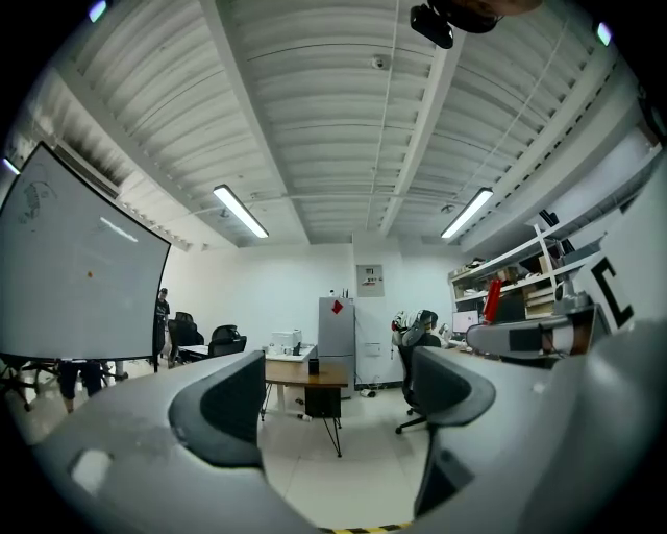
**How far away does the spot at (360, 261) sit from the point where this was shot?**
2.75 metres.

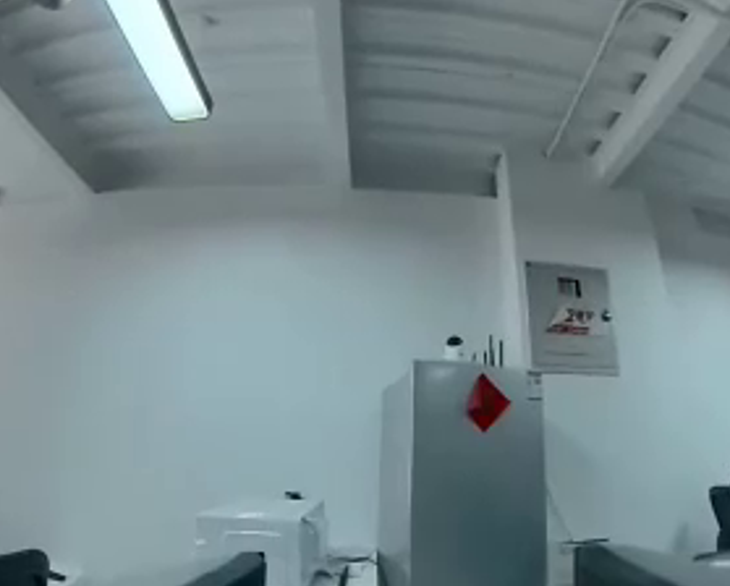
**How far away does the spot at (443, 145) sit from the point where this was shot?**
2.18 metres.

